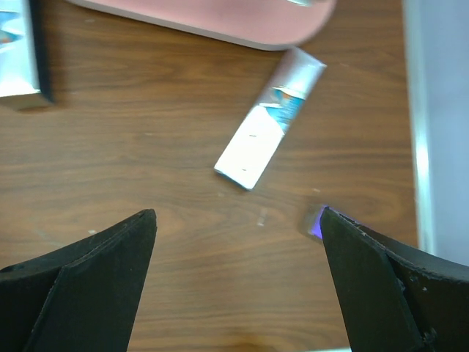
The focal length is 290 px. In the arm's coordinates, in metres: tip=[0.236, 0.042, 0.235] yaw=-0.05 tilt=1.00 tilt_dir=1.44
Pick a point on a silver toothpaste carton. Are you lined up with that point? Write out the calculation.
Silver toothpaste carton: pixel (250, 150)
Where the gripper would land if lowered vertically: (218, 215)
Gap right in the image: about 0.035 m
Gap up in the image: about 0.076 m
Image right, in the arm's axes = (cos(yaw), sin(yaw)) = (cos(-0.05), sin(-0.05)) = (0.999, -0.050)
Image up, in the arm's axes = (-sin(yaw), cos(yaw)) = (0.050, 0.999)
Move = gap right * image right + gap up * image up = 0.035 * (0.999, -0.050) + 0.076 * (0.050, 0.999) = (0.039, 0.074) m
Target = tip + move = (0.236, 0.042) + (0.039, 0.074) = (0.275, 0.116) m
Distance to move = sqrt(0.039^2 + 0.074^2) = 0.084 m
Lined up (within 0.02 m)? 0.084 >= 0.02, so no
